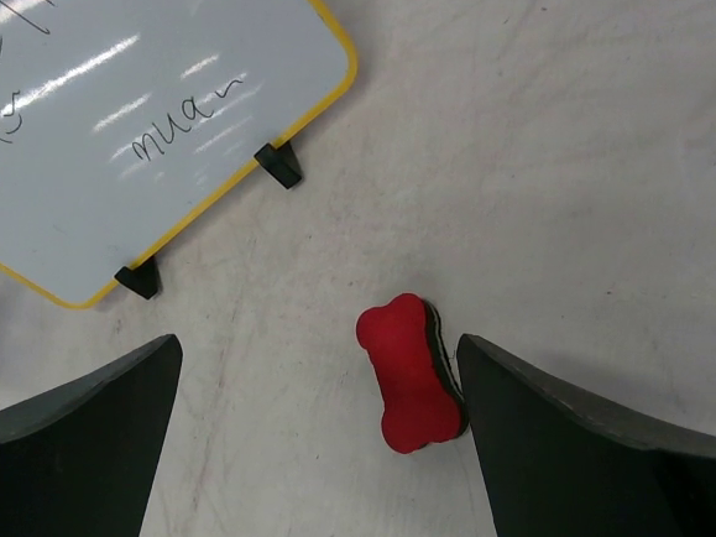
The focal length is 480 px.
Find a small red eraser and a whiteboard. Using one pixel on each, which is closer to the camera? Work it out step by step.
Small red eraser: at (398, 334), depth ≈ 22.8 cm
Whiteboard: at (93, 115), depth ≈ 28.6 cm
Compare the depths: 22.8 < 28.6
Closer to the camera: small red eraser
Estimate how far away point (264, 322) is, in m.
0.31
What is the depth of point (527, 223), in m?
0.23
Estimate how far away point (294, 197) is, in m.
0.31
